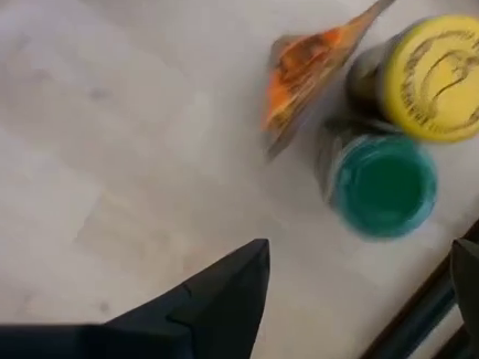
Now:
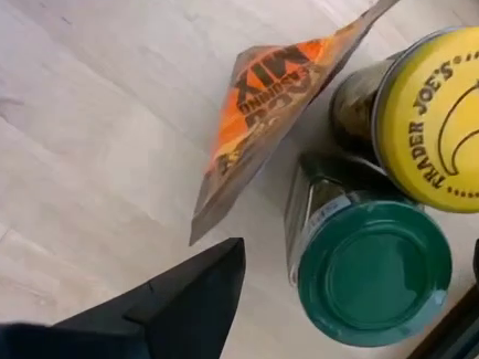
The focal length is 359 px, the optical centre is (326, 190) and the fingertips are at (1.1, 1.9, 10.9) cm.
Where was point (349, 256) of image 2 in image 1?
[367, 173]
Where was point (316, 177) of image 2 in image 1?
[338, 131]
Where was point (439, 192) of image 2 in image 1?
[424, 129]
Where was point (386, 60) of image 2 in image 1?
[386, 41]
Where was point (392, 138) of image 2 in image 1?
[390, 95]
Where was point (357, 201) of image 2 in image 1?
[367, 140]
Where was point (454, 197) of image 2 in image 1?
[435, 131]
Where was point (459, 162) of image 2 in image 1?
[437, 107]
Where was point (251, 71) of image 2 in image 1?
[287, 55]
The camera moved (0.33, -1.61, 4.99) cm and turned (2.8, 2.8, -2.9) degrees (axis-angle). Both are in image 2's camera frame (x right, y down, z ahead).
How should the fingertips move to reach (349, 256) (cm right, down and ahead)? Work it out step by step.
In image 1: (367, 173)
Lens distortion: small
With the camera's turn undone = (367, 173) rotated by (-2.8, -2.8, 2.9) degrees = (350, 192)
Parallax in y = 192 − 256 = -64 px
Pixels from centre = 192 − 190 = 2 px
Depth = (focal length × move down − pixels from centre × move ahead) / parallax = (359 × (-1.61) − 2 × 4.99) / (-64) = (-577.99 − 9.98) / (-64) = -587.97 / (-64) = 9.2 cm
Right of the camera = (x − centre x) × depth / focal length = (349 − 326) × 9.2 / 359 = 0.6 cm
Down from the camera = (y − centre y) × depth / focal length = (256 − 190) × 9.2 / 359 = 1.7 cm
From the fingertips = (right, down, depth) − fingertips = (0.6, 1.7, 9.2) − (1.1, 1.9, 10.9) = (-0.5, -0.2, -1.7) cm
Is that point where the fingertips would close? yes
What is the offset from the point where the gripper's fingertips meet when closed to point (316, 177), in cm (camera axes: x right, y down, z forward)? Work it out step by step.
In image 1: (338, 131)
Lens distortion: small
With the camera's turn undone = (338, 131) rotated by (-2.8, -2.8, 2.9) degrees = (323, 149)
Parallax in y = 149 − 177 = -28 px
Pixels from centre = 149 − 190 = -41 px
Depth = (focal length × move down − pixels from centre × move ahead) / parallax = (359 × (-1.61) − (-41) × 4.99) / (-28) = (-577.99 − (-204.59)) / (-28) = -373.4 / (-28) = 13.3 cm
Right of the camera = (x − centre x) × depth / focal length = (316 − 326) × 13.3 / 359 = -0.4 cm
Down from the camera = (y − centre y) × depth / focal length = (177 − 190) × 13.3 / 359 = -0.5 cm
From the fingertips = (right, down, depth) − fingertips = (-0.4, -0.5, 13.3) − (1.1, 1.9, 10.9) = (-1.5, -2.4, 2.4) cm
Is that point where the fingertips would close? no
